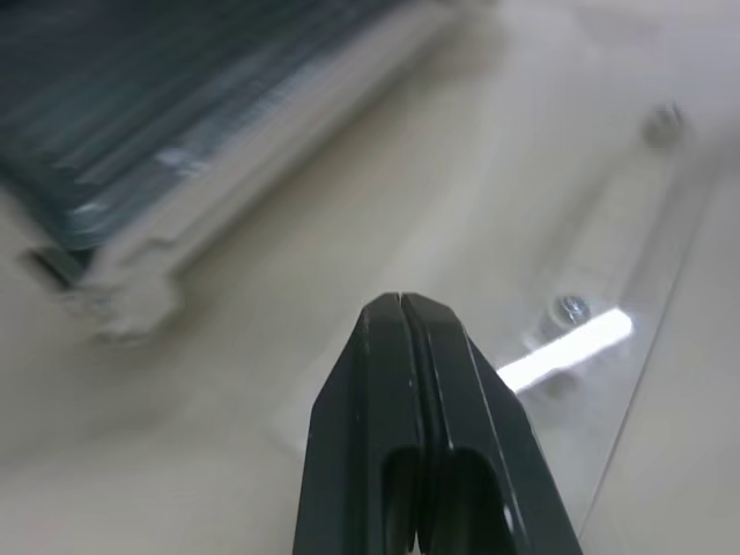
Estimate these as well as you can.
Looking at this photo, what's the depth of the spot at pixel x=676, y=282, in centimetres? 14.7 centimetres.
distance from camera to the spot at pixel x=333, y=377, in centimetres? 7.1 centimetres.
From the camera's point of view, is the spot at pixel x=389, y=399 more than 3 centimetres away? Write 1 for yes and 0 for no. 1
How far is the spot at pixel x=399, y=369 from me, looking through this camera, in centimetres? 6.6 centimetres.
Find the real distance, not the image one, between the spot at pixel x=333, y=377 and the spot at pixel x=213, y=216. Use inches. 3.6 inches.
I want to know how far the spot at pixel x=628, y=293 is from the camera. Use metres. 0.146 metres.
